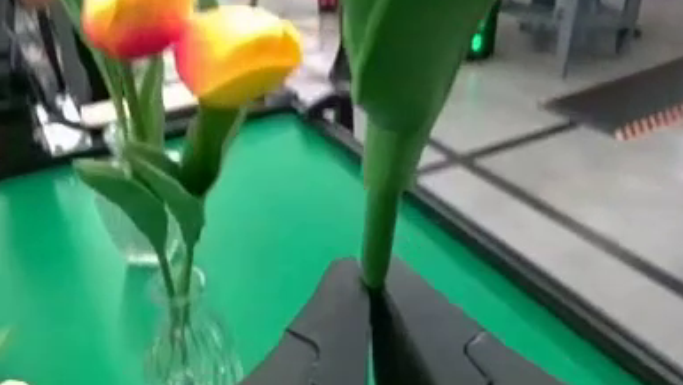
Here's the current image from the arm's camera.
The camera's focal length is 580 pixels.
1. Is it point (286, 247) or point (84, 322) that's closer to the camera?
point (84, 322)
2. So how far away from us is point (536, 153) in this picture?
2.543 metres
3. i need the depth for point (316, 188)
0.655 metres
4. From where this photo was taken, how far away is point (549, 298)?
0.482 metres
